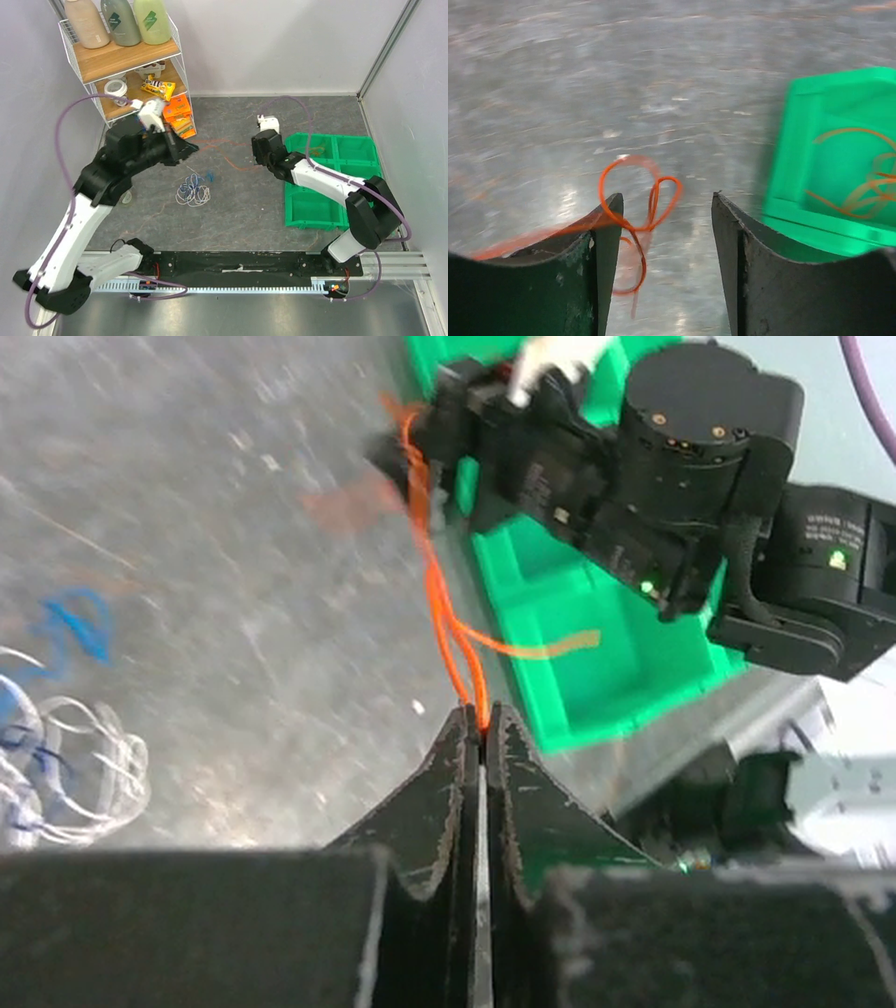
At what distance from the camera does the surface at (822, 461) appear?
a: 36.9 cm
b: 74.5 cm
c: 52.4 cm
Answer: b
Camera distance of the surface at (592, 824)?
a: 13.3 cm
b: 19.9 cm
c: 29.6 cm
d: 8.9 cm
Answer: d
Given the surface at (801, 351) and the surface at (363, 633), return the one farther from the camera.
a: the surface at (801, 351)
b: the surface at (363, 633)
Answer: a
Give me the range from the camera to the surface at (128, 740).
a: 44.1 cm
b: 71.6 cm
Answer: a
